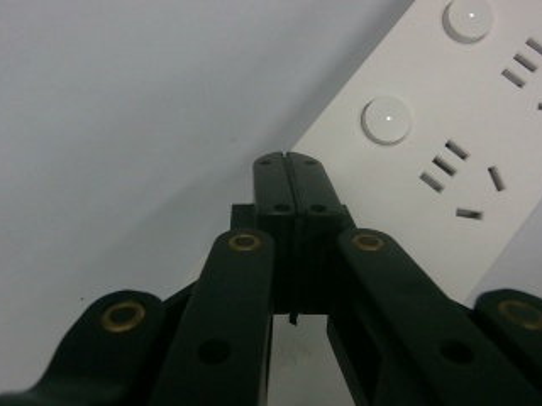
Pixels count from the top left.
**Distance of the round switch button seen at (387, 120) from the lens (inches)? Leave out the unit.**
4.4

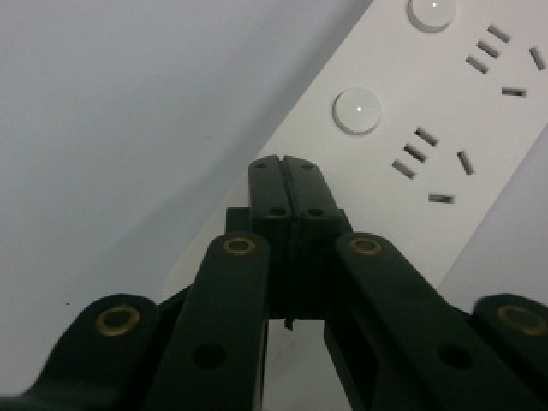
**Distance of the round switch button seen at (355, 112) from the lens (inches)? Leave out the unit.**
4.6

